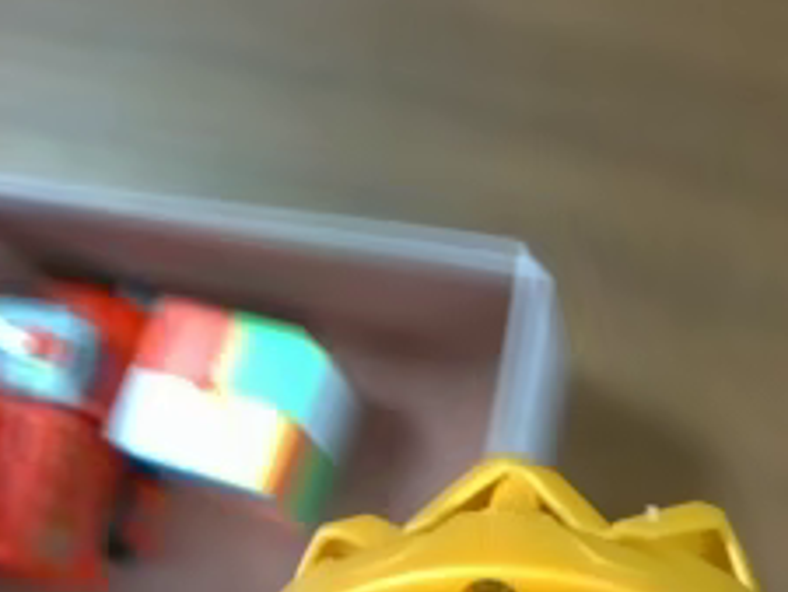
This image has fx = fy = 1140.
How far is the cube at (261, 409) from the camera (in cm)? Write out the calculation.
True size ≈ 6.9 cm
Opposite edges: (133, 362), (344, 441)
Size in the image = √((344 - 133)² + (441 - 362)²) = 225 px
Depth = focal length × true size / size in the image = 1140 × 6.9 / 225 = 35.0 cm
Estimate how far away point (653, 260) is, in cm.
40.0
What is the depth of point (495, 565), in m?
0.078
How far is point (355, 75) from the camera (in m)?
0.434
